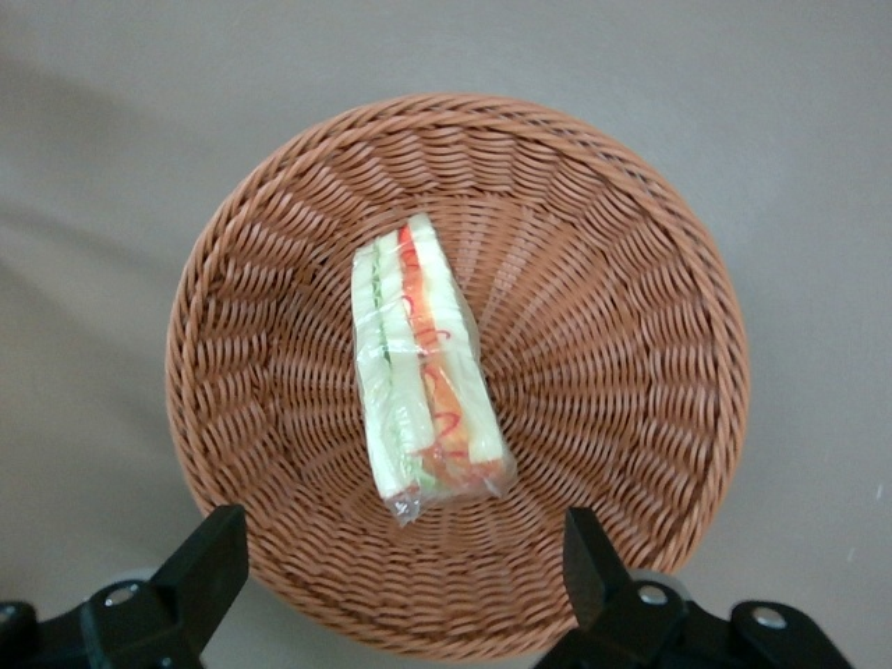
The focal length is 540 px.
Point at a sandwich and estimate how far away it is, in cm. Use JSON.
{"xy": [421, 365], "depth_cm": 22.0}
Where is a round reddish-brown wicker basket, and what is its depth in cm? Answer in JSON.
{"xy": [613, 350], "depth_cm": 30.2}
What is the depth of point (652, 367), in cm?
29.6
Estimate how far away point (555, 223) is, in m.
0.292
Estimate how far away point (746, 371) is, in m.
0.257
